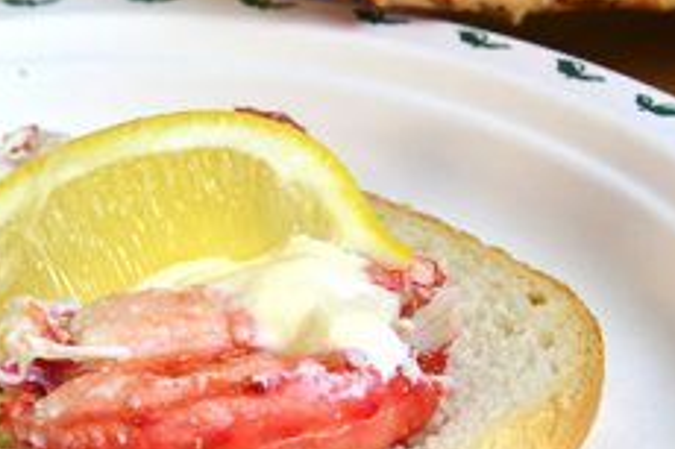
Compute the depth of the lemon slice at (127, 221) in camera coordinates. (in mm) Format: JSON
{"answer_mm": 679}

